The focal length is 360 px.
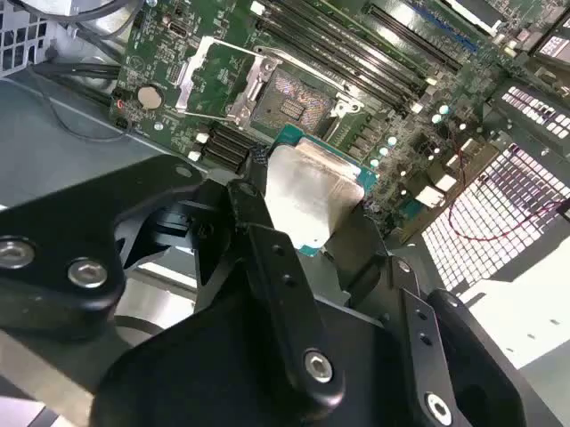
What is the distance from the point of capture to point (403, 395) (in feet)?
0.227

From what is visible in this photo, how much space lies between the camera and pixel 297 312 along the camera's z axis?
70 millimetres

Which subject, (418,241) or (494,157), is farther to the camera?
(418,241)

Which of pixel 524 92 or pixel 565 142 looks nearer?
pixel 565 142

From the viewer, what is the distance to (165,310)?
1.297ft

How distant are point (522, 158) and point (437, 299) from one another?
222 millimetres

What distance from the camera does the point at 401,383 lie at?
0.073 meters

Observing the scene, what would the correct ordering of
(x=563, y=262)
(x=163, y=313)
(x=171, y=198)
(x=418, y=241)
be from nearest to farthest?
(x=171, y=198)
(x=563, y=262)
(x=418, y=241)
(x=163, y=313)

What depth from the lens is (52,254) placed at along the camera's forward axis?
0.199 ft

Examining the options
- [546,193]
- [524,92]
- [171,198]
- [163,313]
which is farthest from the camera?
[163,313]

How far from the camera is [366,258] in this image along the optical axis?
12.6 centimetres

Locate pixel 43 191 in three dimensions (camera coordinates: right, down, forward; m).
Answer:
(-0.153, -0.013, 0.223)

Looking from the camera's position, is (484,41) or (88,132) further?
(88,132)

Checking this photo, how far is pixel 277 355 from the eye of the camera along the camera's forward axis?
63 mm

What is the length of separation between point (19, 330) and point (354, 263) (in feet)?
0.330

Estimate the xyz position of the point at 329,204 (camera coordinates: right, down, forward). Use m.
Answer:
(0.019, -0.003, 0.147)

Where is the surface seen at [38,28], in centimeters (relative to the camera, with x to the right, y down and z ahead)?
(-19.1, -14.3, 27.3)

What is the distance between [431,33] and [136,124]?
0.261 metres

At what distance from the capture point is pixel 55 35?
0.968 feet

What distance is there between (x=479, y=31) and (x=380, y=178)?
15.9 cm

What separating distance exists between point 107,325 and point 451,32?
1.005 ft

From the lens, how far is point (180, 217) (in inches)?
3.97

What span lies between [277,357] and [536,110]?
281mm
